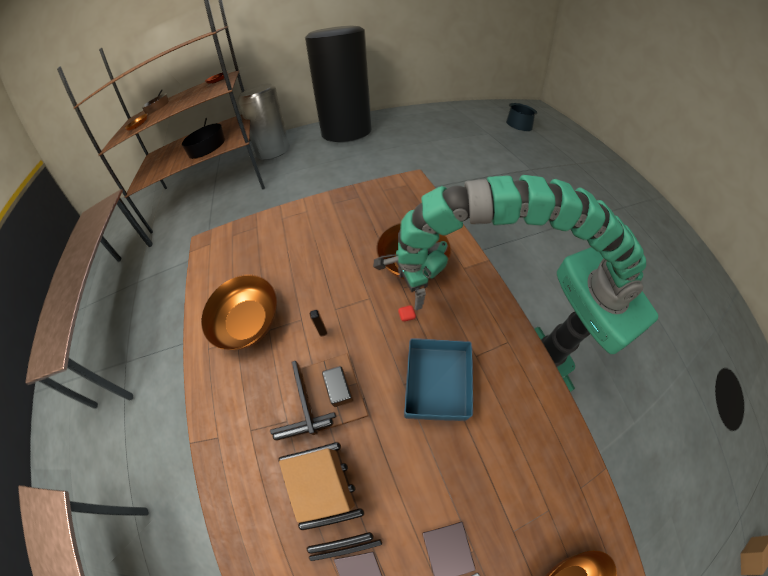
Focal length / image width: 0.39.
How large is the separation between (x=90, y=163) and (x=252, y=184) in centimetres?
280.2

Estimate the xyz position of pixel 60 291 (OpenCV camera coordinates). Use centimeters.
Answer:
(-238.2, 2.6, 129.3)

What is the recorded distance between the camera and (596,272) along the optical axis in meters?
0.825

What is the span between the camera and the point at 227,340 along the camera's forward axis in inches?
36.16

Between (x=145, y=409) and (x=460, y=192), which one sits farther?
(x=145, y=409)

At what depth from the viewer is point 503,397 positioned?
2.625ft

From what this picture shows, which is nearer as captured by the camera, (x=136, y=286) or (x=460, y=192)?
(x=460, y=192)

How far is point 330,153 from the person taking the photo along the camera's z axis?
3.137 meters

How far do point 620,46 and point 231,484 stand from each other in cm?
568.7

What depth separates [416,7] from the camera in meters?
2.667

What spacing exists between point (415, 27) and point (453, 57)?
30.49 inches

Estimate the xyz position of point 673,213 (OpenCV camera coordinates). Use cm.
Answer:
(381.3, -98.1, 257.4)

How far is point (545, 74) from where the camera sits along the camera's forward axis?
389.1 centimetres

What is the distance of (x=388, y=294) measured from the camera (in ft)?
3.345

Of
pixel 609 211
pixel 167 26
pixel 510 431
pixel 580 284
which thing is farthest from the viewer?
pixel 167 26

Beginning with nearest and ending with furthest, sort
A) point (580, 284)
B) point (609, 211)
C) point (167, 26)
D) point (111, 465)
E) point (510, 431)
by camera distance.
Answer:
point (609, 211) → point (510, 431) → point (580, 284) → point (111, 465) → point (167, 26)

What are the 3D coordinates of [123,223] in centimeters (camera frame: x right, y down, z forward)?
(-334.5, -82.8, 278.9)

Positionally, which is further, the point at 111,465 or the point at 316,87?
the point at 316,87

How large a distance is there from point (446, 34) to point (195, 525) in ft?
18.584

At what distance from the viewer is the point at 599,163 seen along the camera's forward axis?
3.086m

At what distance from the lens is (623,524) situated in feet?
1.661

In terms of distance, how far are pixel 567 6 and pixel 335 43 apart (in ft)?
13.094

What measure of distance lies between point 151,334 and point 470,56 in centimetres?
518.7
